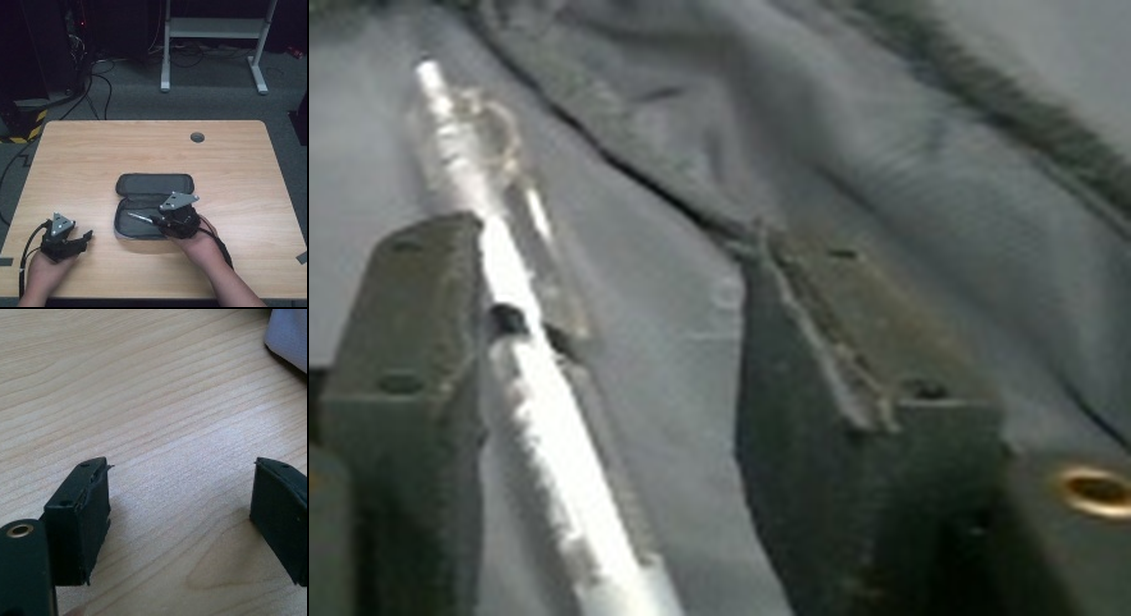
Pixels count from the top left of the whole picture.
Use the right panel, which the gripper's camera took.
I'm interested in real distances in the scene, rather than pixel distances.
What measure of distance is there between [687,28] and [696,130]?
0.017 metres

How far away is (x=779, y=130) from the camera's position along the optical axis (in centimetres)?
17.9

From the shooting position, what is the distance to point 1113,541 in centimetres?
7.0

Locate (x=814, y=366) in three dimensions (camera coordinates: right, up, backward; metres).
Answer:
(0.007, -0.004, -0.085)

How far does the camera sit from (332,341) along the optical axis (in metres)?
0.158

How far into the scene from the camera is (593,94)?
18.9 centimetres

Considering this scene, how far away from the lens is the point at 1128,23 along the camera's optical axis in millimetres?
192

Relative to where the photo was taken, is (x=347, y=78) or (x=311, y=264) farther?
(x=347, y=78)

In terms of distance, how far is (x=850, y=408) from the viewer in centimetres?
7.9

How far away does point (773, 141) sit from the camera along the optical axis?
180 millimetres

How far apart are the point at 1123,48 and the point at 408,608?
0.497 ft

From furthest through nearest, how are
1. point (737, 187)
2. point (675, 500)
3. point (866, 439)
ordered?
point (737, 187), point (675, 500), point (866, 439)

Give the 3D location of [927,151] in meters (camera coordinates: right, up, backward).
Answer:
(0.028, 0.022, -0.165)

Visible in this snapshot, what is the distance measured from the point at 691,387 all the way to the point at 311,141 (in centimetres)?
7.5

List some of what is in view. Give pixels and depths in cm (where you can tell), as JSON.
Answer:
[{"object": "case", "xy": [1082, 151], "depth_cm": 15.6}, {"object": "clear pen", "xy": [568, 402]}]

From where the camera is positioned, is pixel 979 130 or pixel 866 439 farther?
pixel 979 130

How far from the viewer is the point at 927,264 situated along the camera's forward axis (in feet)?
0.557
